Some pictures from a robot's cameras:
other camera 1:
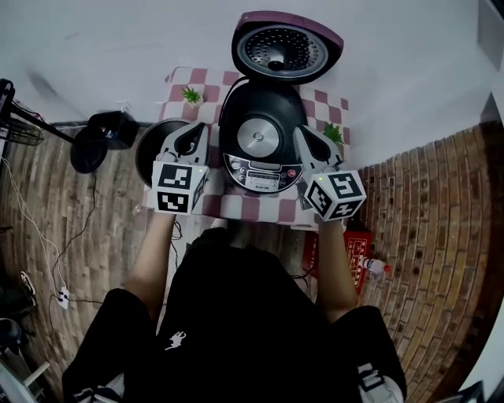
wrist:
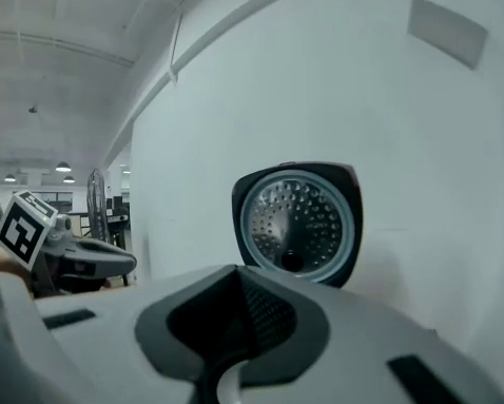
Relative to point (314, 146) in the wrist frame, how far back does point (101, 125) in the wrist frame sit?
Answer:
The depth offset of point (101, 125) in the wrist frame relative to point (314, 146) in the wrist frame is 2381 mm.
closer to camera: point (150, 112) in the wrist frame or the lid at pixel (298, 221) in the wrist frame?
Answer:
Looking at point (150, 112) in the wrist frame and the lid at pixel (298, 221) in the wrist frame, the camera sits closer to the lid at pixel (298, 221) in the wrist frame.
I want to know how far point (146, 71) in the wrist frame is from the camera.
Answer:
The z-distance from the camera to point (146, 71) in the wrist frame is 1209 mm.
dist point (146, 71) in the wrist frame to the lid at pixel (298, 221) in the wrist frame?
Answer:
Straight-line distance, point (146, 71) in the wrist frame to the lid at pixel (298, 221) in the wrist frame: 2139 mm.
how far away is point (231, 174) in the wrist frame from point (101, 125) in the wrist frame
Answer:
The 3D distance between point (101, 125) in the wrist frame and point (231, 174) in the wrist frame comes to 4788 mm.
